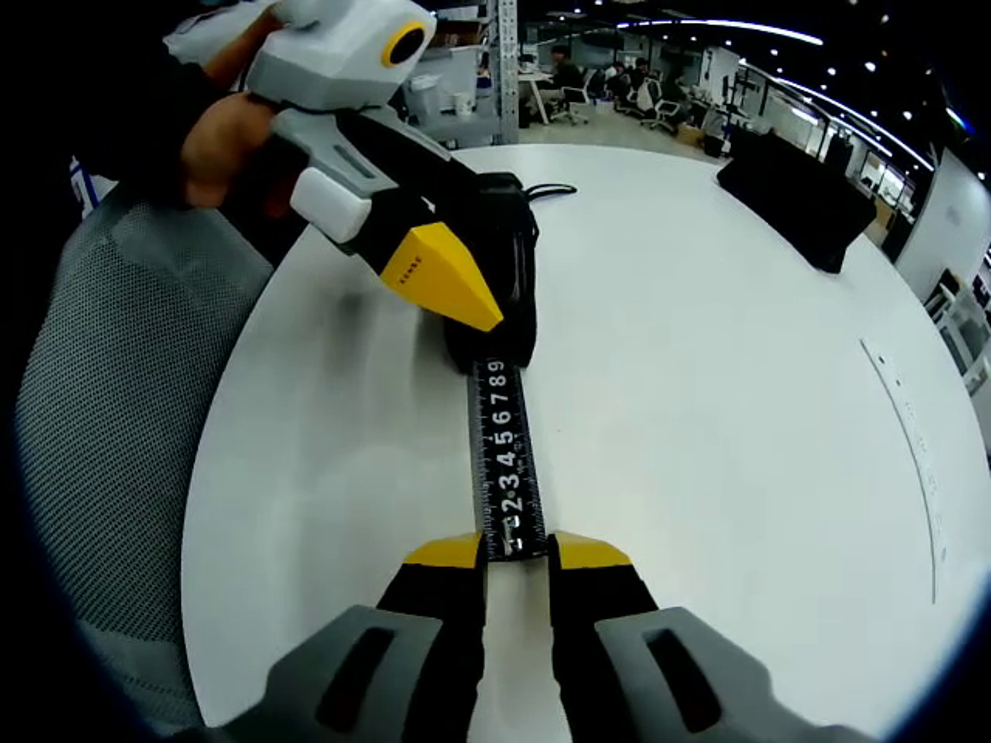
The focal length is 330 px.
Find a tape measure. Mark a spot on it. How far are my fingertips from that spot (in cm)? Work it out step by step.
Where the fingertips would meet: pixel (517, 530), depth ≈ 12.5 cm
Tape measure: pixel (507, 494), depth ≈ 12.3 cm
Forward = object depth - fingertip depth = 12.3 - 12.5 = -0.2 cm
Right of the fingertips ≈ -0.4 cm
Down from the fingertips ≈ -1.7 cm
Total distance = √(forward² + right² + down²) = √((-0.2)² + (-0.4)² + (-1.7)²) = 1.8 cm
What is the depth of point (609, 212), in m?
0.275
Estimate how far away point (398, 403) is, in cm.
16.4
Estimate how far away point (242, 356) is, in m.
0.193
